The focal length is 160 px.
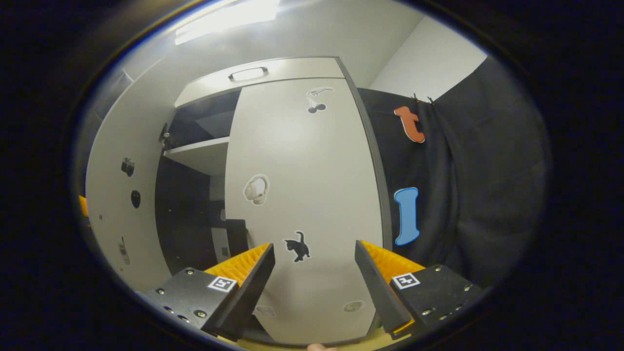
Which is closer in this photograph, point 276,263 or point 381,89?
point 276,263

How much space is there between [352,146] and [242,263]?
245 millimetres

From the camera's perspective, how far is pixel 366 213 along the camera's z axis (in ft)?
0.760

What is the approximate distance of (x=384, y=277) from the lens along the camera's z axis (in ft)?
0.259

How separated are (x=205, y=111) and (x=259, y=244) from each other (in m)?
0.447

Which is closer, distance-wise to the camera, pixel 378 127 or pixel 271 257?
pixel 271 257

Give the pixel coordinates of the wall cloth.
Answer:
[468, 195]

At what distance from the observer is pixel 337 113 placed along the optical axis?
0.272 meters

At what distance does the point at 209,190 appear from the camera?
51.8 cm

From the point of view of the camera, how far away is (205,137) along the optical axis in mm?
473

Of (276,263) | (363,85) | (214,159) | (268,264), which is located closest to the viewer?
(268,264)

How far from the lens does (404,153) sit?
67.2 centimetres

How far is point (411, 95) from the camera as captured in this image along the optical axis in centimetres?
80.2

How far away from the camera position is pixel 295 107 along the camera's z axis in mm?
273

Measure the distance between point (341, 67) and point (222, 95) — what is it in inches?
13.16

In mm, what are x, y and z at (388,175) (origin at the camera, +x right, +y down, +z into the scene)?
(354, -18, 667)

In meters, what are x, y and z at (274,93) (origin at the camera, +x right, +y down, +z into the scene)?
(-0.083, -0.208, 0.282)

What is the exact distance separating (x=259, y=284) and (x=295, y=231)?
0.443ft
